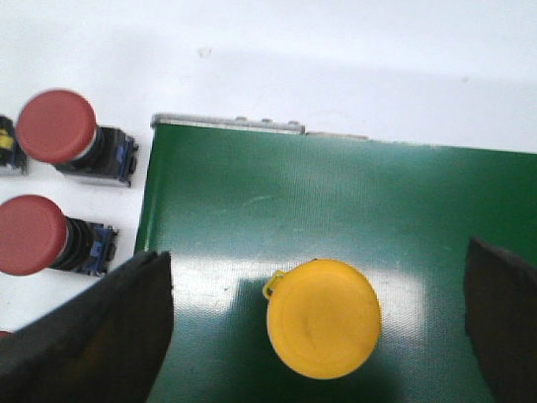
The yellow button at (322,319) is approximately 3.4 cm in width.
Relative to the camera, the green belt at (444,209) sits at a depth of 24.1 cm.
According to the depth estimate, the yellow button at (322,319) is 14.2 cm from the camera.
